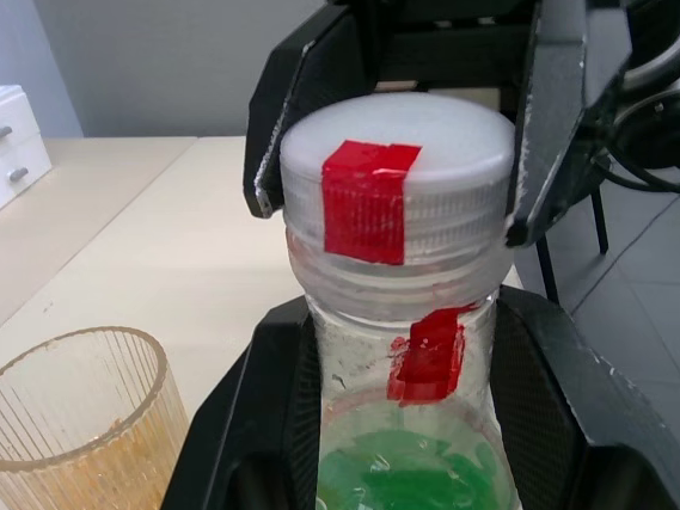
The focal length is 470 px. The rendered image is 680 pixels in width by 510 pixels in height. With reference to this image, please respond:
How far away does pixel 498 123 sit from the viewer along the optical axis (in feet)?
0.236

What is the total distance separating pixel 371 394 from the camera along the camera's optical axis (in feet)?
0.269

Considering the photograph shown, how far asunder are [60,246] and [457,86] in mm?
456

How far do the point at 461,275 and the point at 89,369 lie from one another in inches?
7.95

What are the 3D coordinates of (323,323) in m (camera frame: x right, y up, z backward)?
(-0.003, -0.011, -0.078)

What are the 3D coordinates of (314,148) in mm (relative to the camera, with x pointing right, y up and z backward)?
(-3, 15, -67)

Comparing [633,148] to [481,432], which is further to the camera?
[633,148]

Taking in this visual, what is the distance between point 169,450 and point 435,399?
168 millimetres

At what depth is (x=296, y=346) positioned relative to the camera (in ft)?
0.239

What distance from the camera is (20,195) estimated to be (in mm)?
573

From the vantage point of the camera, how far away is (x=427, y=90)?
124 mm

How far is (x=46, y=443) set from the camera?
0.665ft

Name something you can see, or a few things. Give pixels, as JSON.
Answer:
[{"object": "ribbed glass", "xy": [73, 432]}]

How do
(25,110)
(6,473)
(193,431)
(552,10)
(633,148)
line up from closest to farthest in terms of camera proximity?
(193,431) < (552,10) < (6,473) < (633,148) < (25,110)

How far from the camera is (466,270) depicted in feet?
0.228

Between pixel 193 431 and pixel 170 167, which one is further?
pixel 170 167

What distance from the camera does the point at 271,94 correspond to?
0.083m

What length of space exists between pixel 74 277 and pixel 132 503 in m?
0.279
